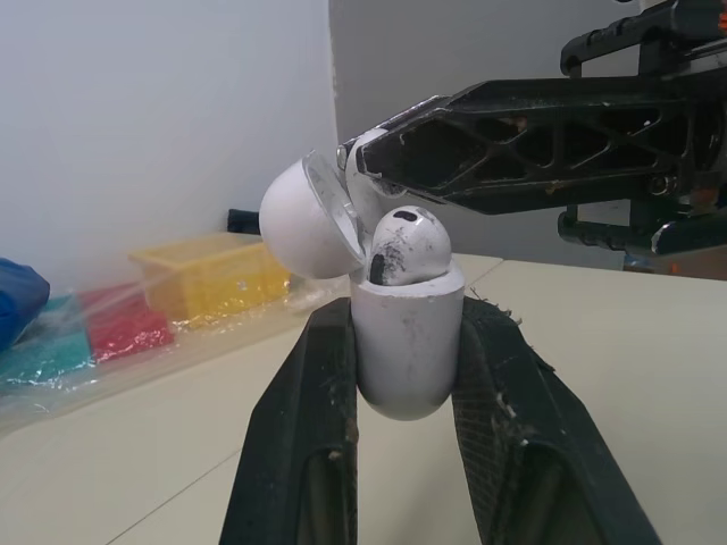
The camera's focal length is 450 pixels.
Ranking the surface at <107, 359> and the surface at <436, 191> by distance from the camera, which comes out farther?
the surface at <107, 359>
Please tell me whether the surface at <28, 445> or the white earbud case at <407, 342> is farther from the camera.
the surface at <28, 445>
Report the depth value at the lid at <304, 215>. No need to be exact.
approx. 7 centimeters
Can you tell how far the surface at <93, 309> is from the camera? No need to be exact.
approx. 47 centimeters
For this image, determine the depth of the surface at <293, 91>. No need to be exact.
approx. 84 centimeters
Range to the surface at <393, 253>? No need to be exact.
approx. 7 centimeters
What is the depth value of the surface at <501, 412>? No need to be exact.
approx. 6 centimeters
